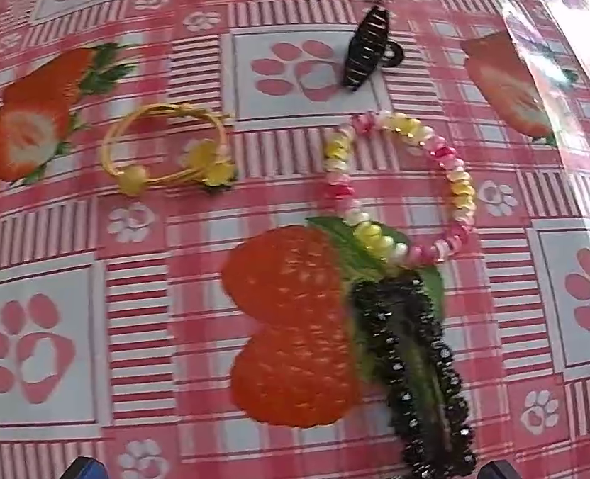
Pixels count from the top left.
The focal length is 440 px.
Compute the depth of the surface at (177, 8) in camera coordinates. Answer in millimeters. 223 mm.
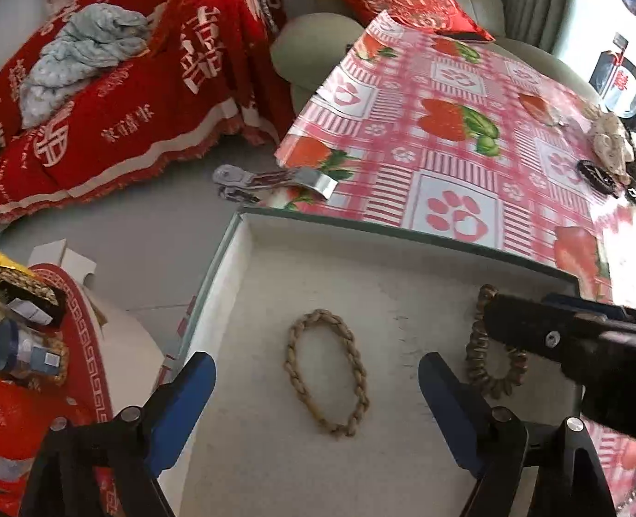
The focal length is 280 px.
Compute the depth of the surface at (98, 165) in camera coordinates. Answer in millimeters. 780 mm.
